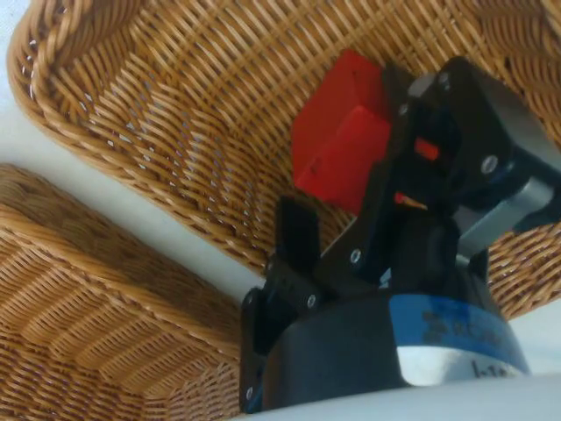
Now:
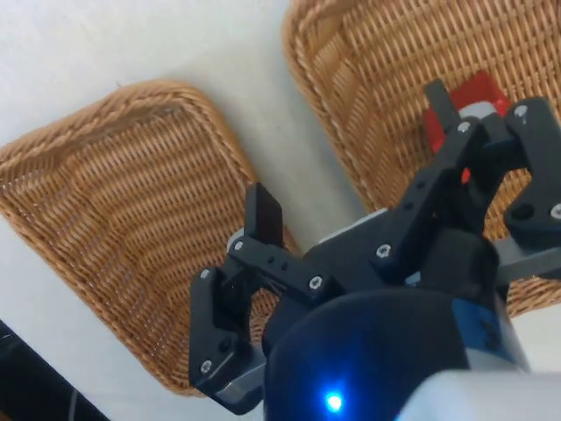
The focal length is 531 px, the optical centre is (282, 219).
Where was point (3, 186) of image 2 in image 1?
out of view
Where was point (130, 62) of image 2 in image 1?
out of view
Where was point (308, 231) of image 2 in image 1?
[223, 274]
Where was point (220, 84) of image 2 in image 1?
[29, 150]
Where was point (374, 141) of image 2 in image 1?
[237, 178]
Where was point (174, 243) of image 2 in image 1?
[76, 325]
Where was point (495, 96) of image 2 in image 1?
[359, 95]
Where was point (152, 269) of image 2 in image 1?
[67, 354]
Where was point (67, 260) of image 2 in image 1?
out of view
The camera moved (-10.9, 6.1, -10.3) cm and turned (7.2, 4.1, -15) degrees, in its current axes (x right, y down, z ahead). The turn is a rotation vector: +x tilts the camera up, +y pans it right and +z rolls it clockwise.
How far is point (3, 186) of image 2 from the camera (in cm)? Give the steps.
In image 1: out of view, so can't triangulate
Depth ~ 40.4 cm
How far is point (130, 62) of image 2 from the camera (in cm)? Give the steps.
In image 1: out of view, so can't triangulate
Depth ~ 39.9 cm
